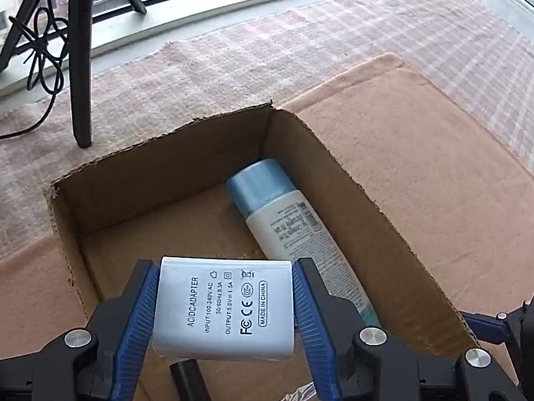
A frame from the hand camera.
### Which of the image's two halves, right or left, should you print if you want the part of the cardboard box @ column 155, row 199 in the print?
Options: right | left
left

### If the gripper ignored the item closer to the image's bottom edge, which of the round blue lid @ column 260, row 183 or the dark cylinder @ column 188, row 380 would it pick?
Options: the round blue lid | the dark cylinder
the round blue lid

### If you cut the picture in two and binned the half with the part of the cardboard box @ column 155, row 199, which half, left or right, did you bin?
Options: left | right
left

